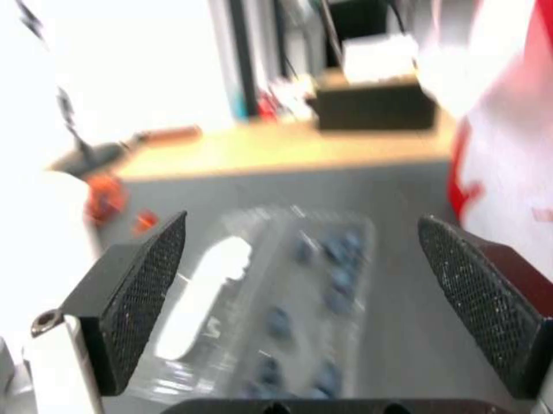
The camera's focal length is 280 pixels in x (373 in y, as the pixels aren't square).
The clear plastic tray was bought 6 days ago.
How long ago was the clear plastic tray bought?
6 days ago

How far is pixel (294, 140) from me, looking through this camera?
23.8in

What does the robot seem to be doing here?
It seems to be reaching towards a clear plastic tray holding small dark blue things and a long white item.

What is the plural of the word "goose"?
The plural of "goose" is "geese".

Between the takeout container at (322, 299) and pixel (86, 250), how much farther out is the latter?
2.1in

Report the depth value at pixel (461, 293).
3.7in

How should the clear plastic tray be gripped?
Gently, by its edge, keeping it level

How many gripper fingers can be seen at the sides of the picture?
Two gripper fingers can be seen.

